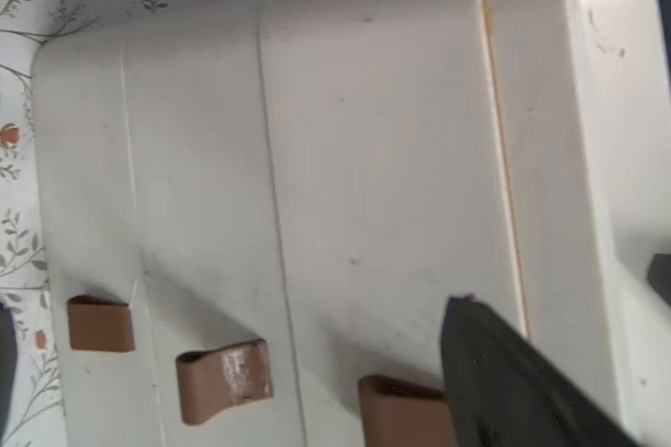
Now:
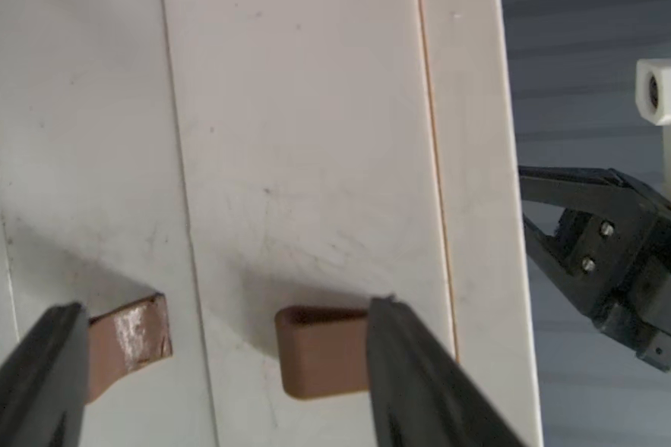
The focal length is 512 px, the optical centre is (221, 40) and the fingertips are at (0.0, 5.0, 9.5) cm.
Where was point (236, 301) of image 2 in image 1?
[327, 360]
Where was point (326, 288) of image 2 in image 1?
[408, 363]
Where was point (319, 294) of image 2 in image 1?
[401, 368]
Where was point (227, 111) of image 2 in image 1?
[323, 183]
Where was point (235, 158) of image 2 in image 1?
[330, 225]
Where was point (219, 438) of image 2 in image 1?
out of view
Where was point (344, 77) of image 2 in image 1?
[425, 164]
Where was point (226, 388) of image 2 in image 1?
[319, 439]
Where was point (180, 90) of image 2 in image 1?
[277, 162]
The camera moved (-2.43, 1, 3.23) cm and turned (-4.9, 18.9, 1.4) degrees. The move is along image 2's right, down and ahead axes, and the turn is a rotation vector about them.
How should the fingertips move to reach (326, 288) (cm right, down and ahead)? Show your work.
Match in image 1: (408, 363)
Lens distortion: small
Without the rotation = (408, 363) rotated by (4.9, -18.9, -1.4) degrees = (233, 285)
Disparity in x = 233 - 326 = -93 px
Pixels from centre = 233 - 221 = 12 px
Depth = (focal length × move right - pixels from centre × move ahead) / disparity = (512 × (-2.43) - 12 × 3.23) / (-93) = (-1244.16 - 38.76) / (-93) = -1282.92 / (-93) = 13.8 cm
Right of the camera ≈ 2.8 cm
Down from the camera ≈ 6.3 cm
From the fingertips = (right, down, depth) - fingertips = (2.8, 6.3, 13.8) - (0.0, 5.0, 9.5) = (2.8, 1.3, 4.3) cm
Between the fingers? no
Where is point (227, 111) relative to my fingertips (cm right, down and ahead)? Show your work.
Match in image 1: (323, 183)
Lens distortion: small
Without the rotation = (323, 183) rotated by (4.9, -18.9, -1.4) degrees = (155, 135)
Disparity in x = 155 - 227 = -72 px
Pixels from centre = 155 - 221 = -66 px
Depth = (focal length × move right - pixels from centre × move ahead) / disparity = (512 × (-2.43) - (-66) × 3.23) / (-72) = (-1244.16 - (-213.18)) / (-72) = -1030.98 / (-72) = 14.3 cm
Right of the camera ≈ 0.2 cm
Down from the camera ≈ 1.8 cm
From the fingertips = (right, down, depth) - fingertips = (0.2, 1.8, 14.3) - (0.0, 5.0, 9.5) = (0.2, -3.2, 4.8) cm
Between the fingers? no
